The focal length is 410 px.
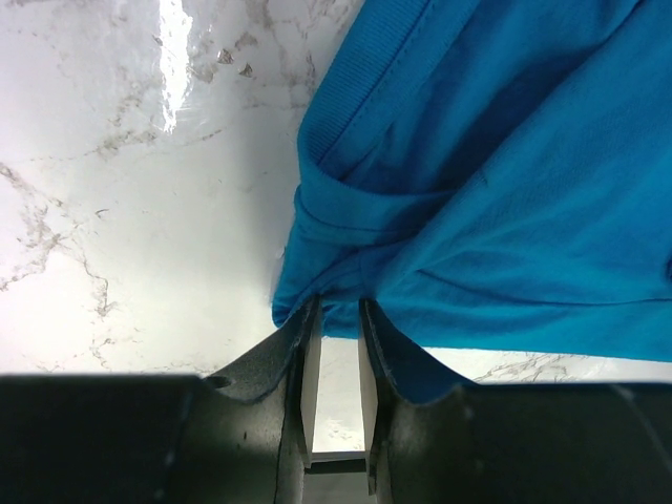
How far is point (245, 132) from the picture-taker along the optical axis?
0.361ft

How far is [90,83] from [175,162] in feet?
0.087

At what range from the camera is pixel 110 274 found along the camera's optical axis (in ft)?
0.457

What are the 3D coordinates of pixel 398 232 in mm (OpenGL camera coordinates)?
(17, 7, -128)

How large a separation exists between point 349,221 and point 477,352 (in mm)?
121

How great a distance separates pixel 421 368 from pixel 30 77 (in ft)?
0.360

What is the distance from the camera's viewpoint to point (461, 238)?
12.9 centimetres

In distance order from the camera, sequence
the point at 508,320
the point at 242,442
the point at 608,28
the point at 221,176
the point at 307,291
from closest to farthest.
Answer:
the point at 242,442, the point at 608,28, the point at 221,176, the point at 307,291, the point at 508,320

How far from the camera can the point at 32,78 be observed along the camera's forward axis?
94 mm

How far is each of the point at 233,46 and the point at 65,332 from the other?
129 millimetres

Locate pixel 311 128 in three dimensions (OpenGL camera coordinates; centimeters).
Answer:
(-0.8, 3.2, -10.6)

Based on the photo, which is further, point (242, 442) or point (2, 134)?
point (2, 134)

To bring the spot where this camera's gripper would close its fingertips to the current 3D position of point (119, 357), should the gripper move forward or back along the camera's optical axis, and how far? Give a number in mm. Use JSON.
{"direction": "forward", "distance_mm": 22}

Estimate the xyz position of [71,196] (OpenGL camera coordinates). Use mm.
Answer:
(-77, 16, -117)

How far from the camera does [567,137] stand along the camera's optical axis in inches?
4.34

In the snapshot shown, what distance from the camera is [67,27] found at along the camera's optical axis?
0.088 m

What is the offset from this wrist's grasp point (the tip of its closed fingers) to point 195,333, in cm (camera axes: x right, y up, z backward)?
(-5.8, -1.4, -1.7)

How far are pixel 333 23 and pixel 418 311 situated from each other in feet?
0.339

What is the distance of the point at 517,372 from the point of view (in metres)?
0.224

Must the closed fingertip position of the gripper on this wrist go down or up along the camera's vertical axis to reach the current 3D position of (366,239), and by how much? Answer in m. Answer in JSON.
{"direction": "up", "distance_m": 0.023}

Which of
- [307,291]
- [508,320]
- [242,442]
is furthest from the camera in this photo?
[508,320]

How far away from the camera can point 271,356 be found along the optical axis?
0.091 meters

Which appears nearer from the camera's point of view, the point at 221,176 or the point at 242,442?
the point at 242,442

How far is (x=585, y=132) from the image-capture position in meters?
0.111

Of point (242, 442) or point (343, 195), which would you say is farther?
point (343, 195)

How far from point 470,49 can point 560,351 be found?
15.9 centimetres

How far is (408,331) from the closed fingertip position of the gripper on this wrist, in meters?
0.035
